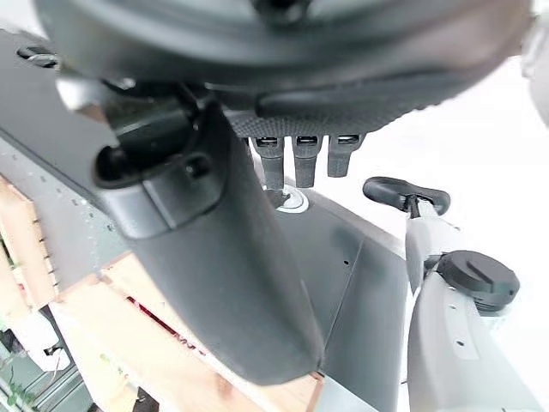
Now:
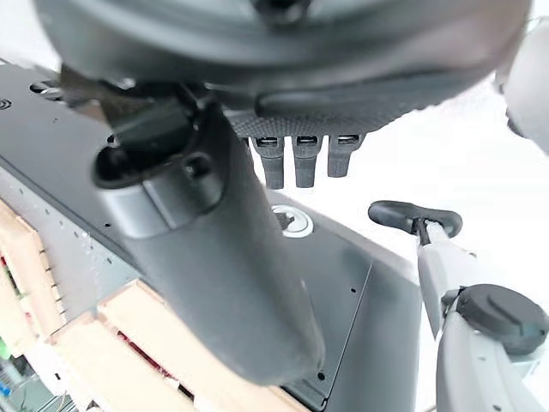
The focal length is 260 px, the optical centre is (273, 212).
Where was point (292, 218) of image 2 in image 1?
[288, 195]
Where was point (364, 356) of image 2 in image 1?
[356, 319]
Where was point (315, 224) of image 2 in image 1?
[310, 202]
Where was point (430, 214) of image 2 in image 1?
[422, 192]
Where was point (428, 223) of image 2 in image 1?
[420, 200]
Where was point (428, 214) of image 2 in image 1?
[420, 192]
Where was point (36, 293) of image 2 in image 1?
[29, 264]
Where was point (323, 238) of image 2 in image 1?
[318, 215]
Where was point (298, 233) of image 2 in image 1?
[293, 210]
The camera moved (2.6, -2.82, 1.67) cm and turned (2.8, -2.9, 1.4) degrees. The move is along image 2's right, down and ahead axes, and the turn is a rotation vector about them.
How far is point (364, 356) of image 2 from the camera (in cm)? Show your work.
Match in image 1: (356, 319)
Lens distortion: small
Without the rotation = (356, 319) rotated by (-2.8, 2.9, -1.4) degrees = (376, 334)
Disparity in y = 334 - 356 = -22 px
Pixels from centre = 334 - 212 = 122 px
Depth = (focal length × move down - pixels from centre × move ahead) / disparity = (260 × (-2.82) - 122 × 1.67) / (-22) = (-733.2 - 203.74) / (-22) = -936.94 / (-22) = 42.6 cm
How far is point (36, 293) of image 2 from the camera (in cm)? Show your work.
Match in image 1: (29, 264)
Lens distortion: small
Without the rotation = (29, 264) rotated by (-2.8, 2.9, -1.4) degrees = (52, 280)
Disparity in x = 52 - 36 = 16 px
Pixels from centre = 52 - 273 = -221 px
Depth = (focal length × move right - pixels from centre × move ahead) / disparity = (260 × 2.6 - (-221) × 1.67) / 16 = (676 - (-369.07)) / 16 = 1045.07 / 16 = 65.3 cm
